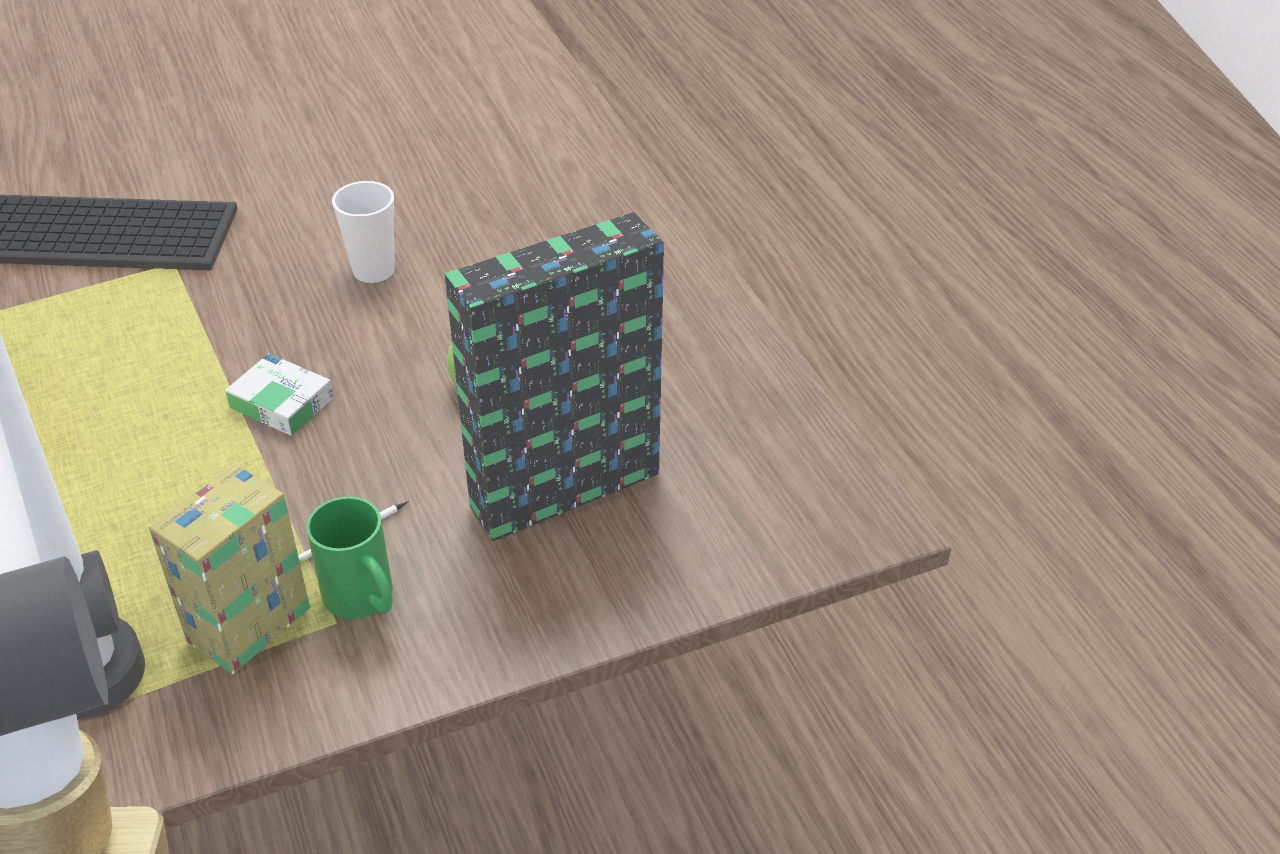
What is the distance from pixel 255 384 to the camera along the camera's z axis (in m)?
1.601

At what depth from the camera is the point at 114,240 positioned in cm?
181.1

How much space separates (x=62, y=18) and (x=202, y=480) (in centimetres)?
108.9

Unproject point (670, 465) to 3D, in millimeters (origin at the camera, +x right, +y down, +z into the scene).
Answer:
(32, 41, 1553)

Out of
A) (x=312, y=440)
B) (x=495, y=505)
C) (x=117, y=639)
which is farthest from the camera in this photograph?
(x=312, y=440)

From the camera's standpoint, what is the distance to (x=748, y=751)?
2188 mm

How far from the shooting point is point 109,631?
1271mm

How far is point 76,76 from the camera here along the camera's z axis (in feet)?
6.989

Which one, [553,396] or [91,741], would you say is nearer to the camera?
[91,741]

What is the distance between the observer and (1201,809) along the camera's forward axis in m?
2.120

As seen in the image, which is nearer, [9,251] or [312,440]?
[312,440]

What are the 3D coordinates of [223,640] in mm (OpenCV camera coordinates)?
(-376, 193, 1316)

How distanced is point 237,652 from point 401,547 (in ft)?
0.657

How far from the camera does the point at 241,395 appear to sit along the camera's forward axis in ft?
5.208

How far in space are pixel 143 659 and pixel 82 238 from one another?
688 mm

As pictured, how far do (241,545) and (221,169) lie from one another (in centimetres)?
83.9

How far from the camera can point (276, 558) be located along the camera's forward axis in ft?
4.363

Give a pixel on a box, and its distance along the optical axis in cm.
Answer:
(559,371), 137.0 cm
